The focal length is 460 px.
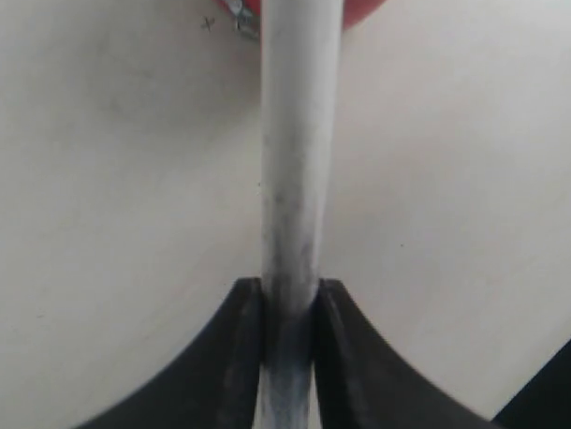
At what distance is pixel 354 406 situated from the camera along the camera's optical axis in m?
0.067

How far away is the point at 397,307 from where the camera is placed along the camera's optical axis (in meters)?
0.305

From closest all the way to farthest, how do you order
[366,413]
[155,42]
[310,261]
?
1. [366,413]
2. [310,261]
3. [155,42]

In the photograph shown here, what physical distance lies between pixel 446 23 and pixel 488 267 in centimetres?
16.2

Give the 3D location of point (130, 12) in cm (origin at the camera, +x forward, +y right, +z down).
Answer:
(28.7, -9.8, -12.7)

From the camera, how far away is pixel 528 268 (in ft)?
1.015

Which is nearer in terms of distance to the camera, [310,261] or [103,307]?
[310,261]

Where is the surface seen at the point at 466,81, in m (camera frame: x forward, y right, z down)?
(0.301, 0.119, -0.088)

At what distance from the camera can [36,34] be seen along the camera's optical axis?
286 mm

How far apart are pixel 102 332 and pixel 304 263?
0.233m

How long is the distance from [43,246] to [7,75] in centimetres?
10.9

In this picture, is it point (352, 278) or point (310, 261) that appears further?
point (352, 278)

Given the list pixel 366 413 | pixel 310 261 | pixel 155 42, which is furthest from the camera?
pixel 155 42

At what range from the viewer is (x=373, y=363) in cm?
8.0

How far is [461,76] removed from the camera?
0.300 meters

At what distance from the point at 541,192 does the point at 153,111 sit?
25.9cm

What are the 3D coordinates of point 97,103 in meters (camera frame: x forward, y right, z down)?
(0.290, -0.118, -0.070)

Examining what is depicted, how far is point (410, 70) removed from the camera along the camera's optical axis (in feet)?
0.978

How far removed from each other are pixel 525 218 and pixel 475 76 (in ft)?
0.328

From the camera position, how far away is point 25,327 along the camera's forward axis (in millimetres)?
294

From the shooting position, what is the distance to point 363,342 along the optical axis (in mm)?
87

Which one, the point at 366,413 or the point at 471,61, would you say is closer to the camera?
the point at 366,413

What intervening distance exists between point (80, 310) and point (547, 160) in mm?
317
